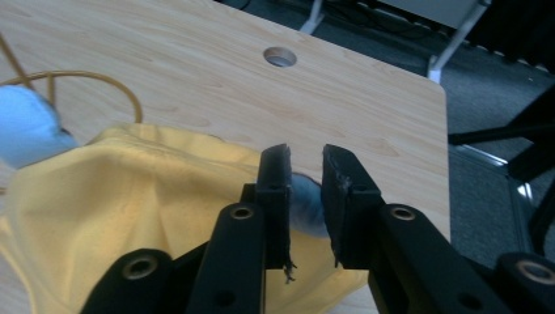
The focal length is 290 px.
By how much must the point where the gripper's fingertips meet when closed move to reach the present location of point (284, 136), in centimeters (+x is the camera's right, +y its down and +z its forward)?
(0.0, -2.9, 21.1)

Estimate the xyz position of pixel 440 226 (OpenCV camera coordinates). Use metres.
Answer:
(0.166, 0.072, 0.287)

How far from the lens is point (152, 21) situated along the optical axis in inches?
16.24

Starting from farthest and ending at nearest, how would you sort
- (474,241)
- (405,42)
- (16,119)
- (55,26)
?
(405,42) > (474,241) > (55,26) > (16,119)

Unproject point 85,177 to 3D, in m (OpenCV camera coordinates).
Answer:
(-0.085, 0.009, 0.126)

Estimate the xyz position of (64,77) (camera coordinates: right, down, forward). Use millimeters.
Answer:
(-240, -89, 320)

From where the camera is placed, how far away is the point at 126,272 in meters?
0.05

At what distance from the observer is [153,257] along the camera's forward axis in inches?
2.26

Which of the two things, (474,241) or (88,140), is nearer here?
(88,140)

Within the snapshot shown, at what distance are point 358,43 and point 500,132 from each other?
857 millimetres

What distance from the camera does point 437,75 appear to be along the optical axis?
59.27 inches

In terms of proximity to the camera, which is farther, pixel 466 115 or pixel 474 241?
pixel 466 115

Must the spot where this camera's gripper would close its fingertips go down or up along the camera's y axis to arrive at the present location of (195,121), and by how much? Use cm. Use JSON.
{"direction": "up", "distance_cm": 4.6}

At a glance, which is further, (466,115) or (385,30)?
(385,30)

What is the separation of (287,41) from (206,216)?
37.9 cm

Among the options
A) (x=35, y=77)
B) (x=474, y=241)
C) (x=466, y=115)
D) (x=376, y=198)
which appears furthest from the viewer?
(x=466, y=115)

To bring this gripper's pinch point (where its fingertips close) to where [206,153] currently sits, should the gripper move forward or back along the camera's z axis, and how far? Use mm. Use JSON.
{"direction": "forward", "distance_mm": 52}

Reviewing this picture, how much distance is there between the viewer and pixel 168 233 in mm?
140

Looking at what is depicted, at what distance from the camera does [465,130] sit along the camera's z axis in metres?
1.34

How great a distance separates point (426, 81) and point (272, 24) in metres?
0.26

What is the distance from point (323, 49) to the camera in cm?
44.8

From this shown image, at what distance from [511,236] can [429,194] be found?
103.1 cm

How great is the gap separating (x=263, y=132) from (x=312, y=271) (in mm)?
191

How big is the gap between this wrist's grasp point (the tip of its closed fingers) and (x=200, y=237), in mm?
58

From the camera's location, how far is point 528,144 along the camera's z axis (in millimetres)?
1344

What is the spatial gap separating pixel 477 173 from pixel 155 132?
1375 millimetres

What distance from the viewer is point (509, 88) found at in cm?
164.9
